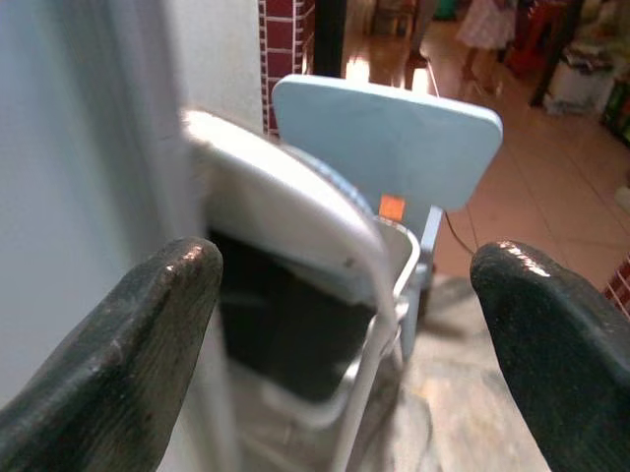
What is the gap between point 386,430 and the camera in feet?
2.81

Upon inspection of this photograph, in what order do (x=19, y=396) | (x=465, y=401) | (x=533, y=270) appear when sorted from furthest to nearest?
(x=465, y=401)
(x=533, y=270)
(x=19, y=396)

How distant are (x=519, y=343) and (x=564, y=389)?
1.4cm

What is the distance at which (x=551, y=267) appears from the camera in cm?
7.8

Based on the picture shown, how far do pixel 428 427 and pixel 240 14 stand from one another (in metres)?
0.92

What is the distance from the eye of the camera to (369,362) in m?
0.50

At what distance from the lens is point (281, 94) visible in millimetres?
689

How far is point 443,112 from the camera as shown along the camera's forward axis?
602 mm

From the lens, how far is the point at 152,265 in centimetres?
7.7

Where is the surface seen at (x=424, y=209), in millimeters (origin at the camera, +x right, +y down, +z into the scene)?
(212, -40, 745)

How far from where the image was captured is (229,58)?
76.3cm

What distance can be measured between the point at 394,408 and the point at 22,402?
946 mm

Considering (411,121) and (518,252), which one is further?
(411,121)

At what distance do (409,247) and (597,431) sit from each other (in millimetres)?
677

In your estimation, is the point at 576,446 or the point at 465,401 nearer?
the point at 576,446

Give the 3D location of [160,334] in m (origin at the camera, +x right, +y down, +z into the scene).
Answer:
(-0.026, 0.018, 0.069)

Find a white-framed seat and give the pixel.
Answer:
[294,198]

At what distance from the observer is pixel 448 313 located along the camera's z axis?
1.12 meters
